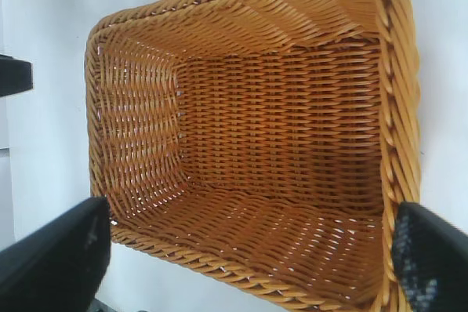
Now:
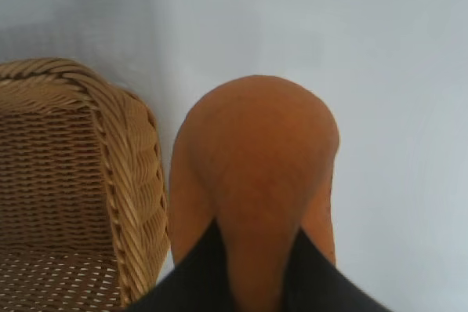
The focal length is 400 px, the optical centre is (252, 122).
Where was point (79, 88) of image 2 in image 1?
out of view
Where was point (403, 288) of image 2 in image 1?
out of view
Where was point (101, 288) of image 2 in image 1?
[330, 245]
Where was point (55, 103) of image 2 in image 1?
[300, 37]
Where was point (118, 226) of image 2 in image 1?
[393, 147]
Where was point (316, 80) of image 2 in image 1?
out of view
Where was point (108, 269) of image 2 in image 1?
[335, 229]
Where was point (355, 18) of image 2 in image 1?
out of view
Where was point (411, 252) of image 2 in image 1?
out of view
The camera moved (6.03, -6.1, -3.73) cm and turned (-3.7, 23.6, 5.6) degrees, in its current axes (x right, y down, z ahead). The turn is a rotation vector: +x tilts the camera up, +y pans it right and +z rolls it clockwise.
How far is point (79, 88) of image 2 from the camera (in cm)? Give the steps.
Same point in image 1: out of view, so can't triangulate
Depth ≈ 21.4 cm
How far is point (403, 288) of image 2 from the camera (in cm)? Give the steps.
Same point in image 1: out of view, so can't triangulate
Depth ≈ 28.2 cm
